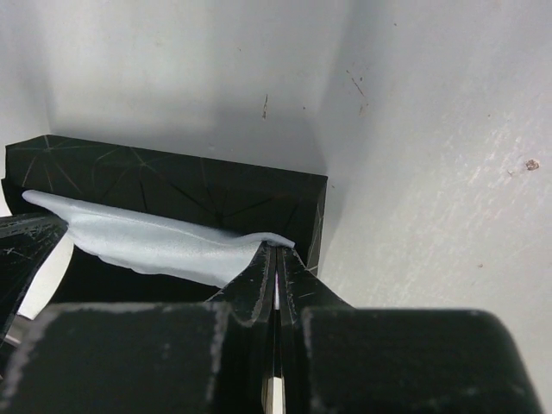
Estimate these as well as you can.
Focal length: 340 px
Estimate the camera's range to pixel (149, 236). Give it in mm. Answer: 178
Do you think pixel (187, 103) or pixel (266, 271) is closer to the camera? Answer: pixel (266, 271)
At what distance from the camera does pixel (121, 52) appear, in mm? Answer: 154
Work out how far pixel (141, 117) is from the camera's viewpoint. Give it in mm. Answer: 165
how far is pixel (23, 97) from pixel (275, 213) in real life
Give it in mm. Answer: 159
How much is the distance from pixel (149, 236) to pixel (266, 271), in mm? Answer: 98
